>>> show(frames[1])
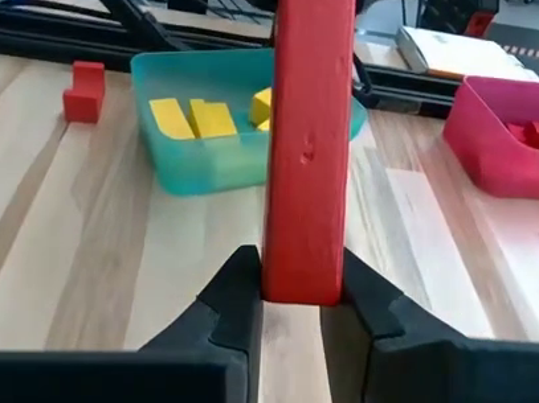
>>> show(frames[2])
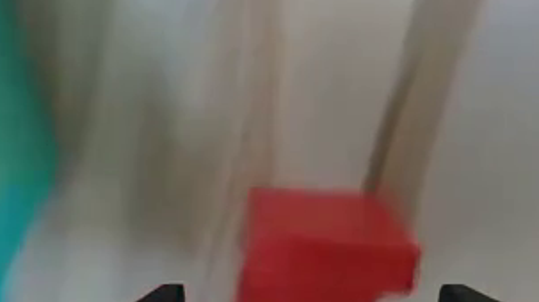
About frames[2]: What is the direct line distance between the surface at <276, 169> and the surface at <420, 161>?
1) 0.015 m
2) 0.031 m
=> 2) 0.031 m
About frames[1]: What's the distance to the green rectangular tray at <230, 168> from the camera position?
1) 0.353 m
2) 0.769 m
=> 1) 0.353 m
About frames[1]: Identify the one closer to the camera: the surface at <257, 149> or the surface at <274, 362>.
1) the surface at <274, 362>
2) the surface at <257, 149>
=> 1) the surface at <274, 362>
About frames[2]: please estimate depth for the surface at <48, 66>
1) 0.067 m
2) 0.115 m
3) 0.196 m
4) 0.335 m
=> 2) 0.115 m
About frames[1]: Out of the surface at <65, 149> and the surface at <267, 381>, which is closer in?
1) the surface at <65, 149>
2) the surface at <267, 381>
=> 2) the surface at <267, 381>
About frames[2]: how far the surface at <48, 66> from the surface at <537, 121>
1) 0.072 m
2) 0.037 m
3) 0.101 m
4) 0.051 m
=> 3) 0.101 m
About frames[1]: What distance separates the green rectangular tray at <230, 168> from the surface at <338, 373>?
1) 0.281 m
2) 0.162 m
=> 1) 0.281 m
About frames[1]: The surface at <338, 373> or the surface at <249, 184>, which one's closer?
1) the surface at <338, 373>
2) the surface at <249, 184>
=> 1) the surface at <338, 373>
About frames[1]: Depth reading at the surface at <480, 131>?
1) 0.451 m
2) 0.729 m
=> 1) 0.451 m
